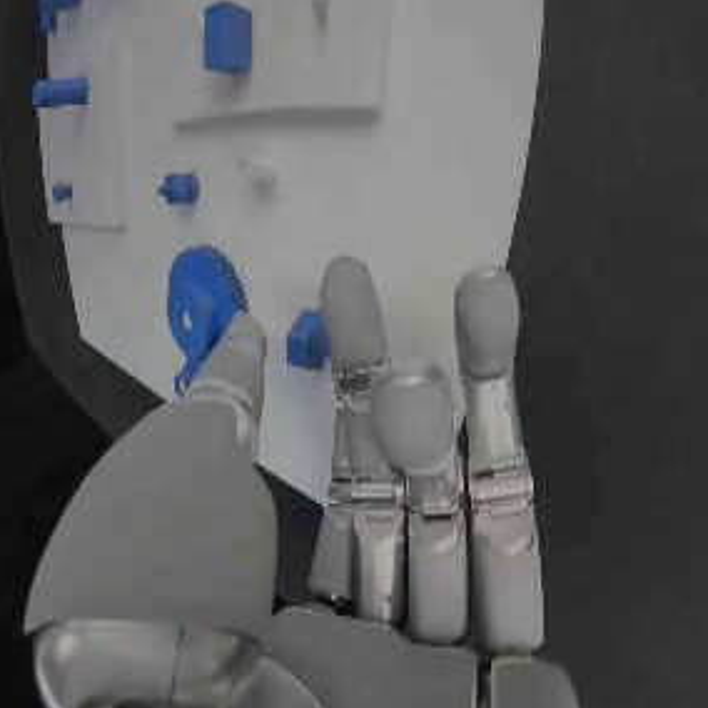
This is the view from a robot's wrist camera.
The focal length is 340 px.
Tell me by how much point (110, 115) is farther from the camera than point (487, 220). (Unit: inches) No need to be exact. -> 2 in
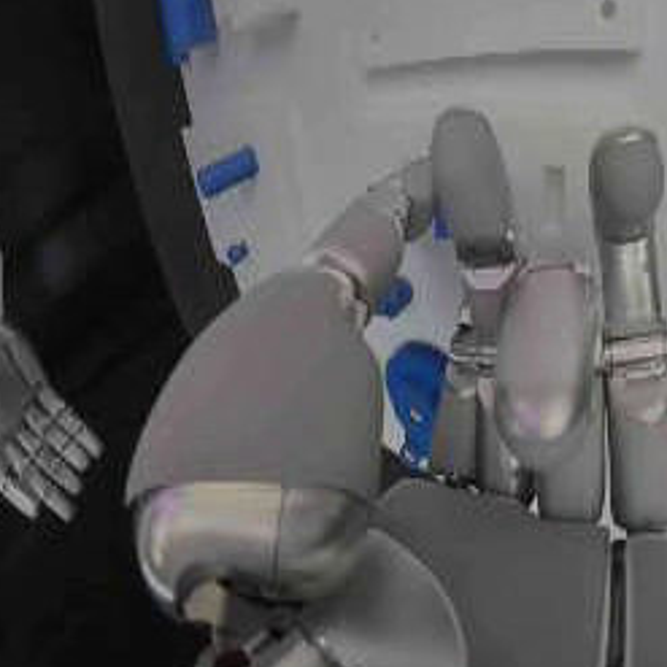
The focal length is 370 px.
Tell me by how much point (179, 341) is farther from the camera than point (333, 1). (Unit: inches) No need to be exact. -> 48 in
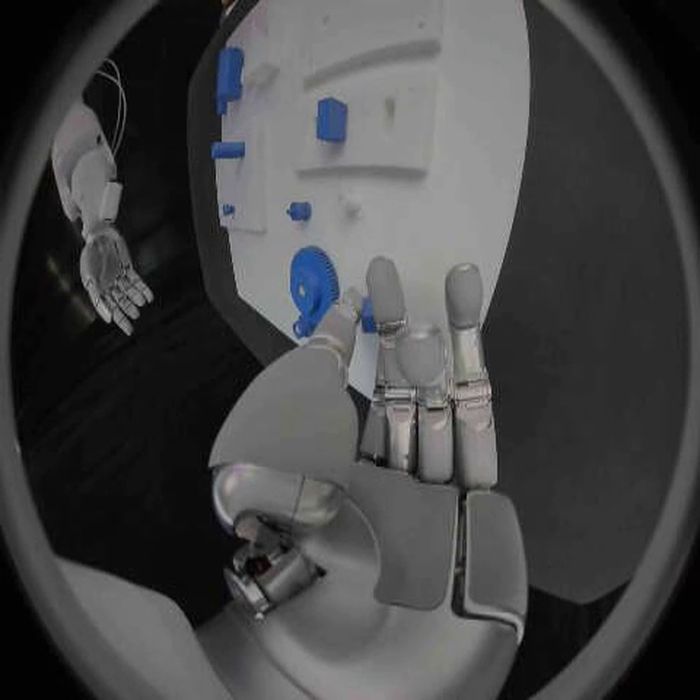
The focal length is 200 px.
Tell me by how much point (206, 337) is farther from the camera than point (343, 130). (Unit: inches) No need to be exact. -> 32 in
